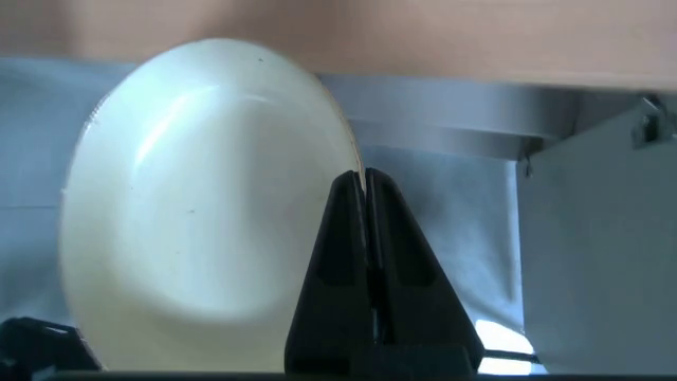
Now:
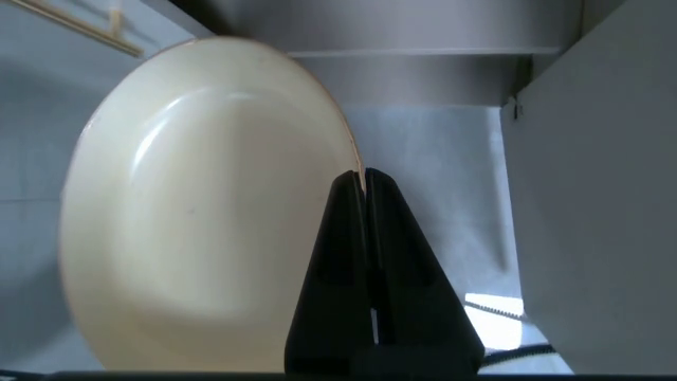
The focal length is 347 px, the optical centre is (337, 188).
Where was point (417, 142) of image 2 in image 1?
[441, 179]
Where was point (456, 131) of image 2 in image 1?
[477, 174]
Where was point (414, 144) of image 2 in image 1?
[438, 181]
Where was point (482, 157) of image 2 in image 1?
[499, 199]
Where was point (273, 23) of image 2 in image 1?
[337, 89]
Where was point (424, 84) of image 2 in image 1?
[452, 135]
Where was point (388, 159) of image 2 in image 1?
[414, 192]
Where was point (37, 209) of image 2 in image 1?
hidden
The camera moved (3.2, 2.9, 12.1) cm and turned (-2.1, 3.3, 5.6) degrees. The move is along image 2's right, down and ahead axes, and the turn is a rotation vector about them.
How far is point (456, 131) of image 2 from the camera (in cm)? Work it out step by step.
In image 1: (477, 174)
Lens distortion: small
Corrected for the turn = (477, 174) rotated by (2.1, -3.3, -5.6) degrees = (452, 149)
Shift in y = 149 - 131 = 18 px
Pixels from centre = 149 - 188 = -39 px
Depth = (focal length * move down - pixels from centre * move ahead) / shift = (347 * 2.9 - (-39) * 12.1) / 18 = (1006.3 - (-471.9)) / 18 = 1478.2 / 18 = 82.1 cm
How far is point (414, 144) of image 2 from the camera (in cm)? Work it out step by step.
In image 1: (438, 181)
Lens distortion: small
Corrected for the turn = (438, 181) rotated by (2.1, -3.3, -5.6) degrees = (415, 160)
Shift in y = 160 - 144 = 16 px
Pixels from centre = 160 - 188 = -28 px
Depth = (focal length * move down - pixels from centre * move ahead) / shift = (347 * 2.9 - (-28) * 12.1) / 16 = (1006.3 - (-338.8)) / 16 = 1345.1 / 16 = 84.1 cm
